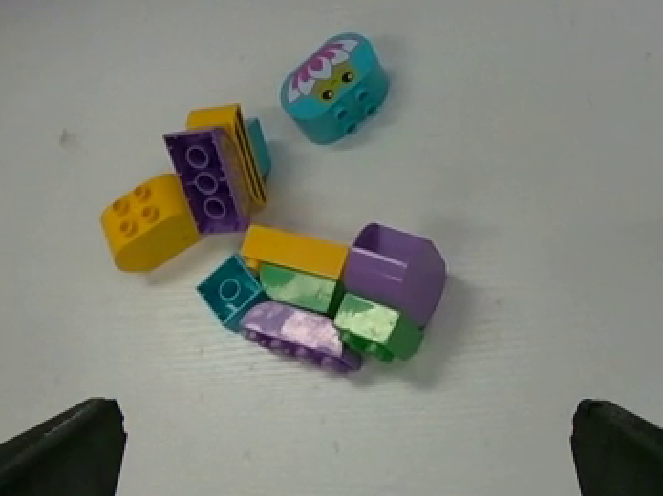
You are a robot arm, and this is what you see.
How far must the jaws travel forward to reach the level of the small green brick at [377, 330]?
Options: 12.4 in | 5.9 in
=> 5.9 in
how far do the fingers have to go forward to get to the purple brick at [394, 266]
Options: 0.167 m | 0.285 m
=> 0.167 m
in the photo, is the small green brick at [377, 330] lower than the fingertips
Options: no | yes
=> no
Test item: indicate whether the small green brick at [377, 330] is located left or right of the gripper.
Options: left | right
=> right
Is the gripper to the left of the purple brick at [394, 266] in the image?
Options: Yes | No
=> Yes
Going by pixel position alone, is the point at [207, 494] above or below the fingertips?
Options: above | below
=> below
